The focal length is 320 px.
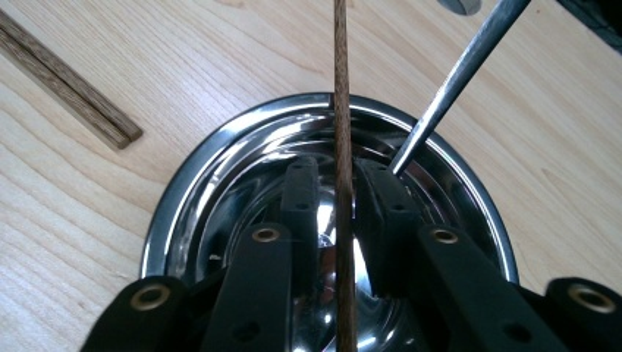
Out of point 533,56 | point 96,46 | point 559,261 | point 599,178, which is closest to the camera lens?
point 96,46

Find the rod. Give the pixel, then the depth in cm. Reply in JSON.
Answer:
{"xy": [454, 81], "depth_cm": 12.8}

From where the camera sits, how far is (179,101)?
0.168m

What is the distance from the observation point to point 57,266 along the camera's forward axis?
0.431ft

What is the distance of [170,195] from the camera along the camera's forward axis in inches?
4.05

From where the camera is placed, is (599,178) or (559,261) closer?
(559,261)

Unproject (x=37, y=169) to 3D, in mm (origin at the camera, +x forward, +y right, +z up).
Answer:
(141, -121, 3)

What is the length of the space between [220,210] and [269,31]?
0.129 meters

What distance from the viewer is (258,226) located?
0.242 feet

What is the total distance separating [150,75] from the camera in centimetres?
16.8

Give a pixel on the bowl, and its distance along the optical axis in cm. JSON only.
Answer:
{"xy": [169, 220], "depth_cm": 10.0}

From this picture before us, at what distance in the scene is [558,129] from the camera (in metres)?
0.236

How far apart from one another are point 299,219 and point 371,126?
7.6 centimetres

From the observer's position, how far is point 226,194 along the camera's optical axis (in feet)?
0.392

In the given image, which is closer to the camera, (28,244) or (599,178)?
(28,244)

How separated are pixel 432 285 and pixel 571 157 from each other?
0.240 metres

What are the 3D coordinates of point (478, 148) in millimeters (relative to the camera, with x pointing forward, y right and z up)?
(211, 112, 18)

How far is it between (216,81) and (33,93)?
0.085 m

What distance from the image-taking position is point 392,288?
7.7 centimetres

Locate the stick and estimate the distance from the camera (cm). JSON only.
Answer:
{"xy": [342, 88], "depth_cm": 11.9}
